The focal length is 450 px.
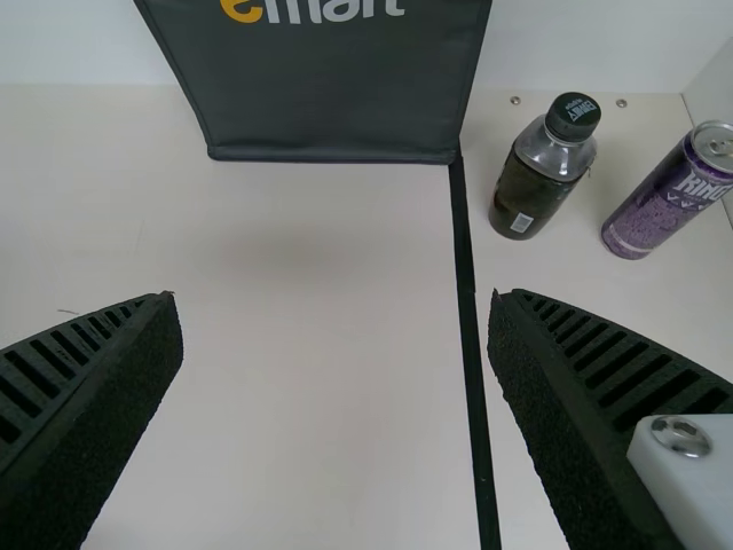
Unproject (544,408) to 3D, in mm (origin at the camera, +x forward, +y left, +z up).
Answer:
(82, -33, -25)

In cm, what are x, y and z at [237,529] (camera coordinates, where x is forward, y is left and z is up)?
(37.6, 11.0, -21.6)

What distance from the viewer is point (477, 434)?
1.353 ft

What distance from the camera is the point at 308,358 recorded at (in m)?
0.440

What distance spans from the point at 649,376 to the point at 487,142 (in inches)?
20.74

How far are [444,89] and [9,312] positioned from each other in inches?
19.58

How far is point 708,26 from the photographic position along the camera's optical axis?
0.522 metres

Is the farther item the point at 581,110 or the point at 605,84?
the point at 605,84

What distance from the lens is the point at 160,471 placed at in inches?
15.52

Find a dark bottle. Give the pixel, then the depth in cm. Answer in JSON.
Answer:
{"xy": [542, 172], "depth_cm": 39.5}

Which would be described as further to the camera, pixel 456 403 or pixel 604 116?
pixel 604 116

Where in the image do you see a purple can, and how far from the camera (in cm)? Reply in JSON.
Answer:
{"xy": [670, 195], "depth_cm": 39.6}

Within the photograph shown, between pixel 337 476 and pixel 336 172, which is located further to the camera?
pixel 336 172

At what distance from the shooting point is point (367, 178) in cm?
53.3

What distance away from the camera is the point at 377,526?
0.380m

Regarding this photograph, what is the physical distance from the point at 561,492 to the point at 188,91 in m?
0.491

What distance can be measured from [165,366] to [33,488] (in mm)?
44

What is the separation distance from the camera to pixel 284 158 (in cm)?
53.5

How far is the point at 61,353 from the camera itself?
0.084 metres

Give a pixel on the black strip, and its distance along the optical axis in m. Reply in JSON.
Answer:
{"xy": [469, 276], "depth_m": 0.481}
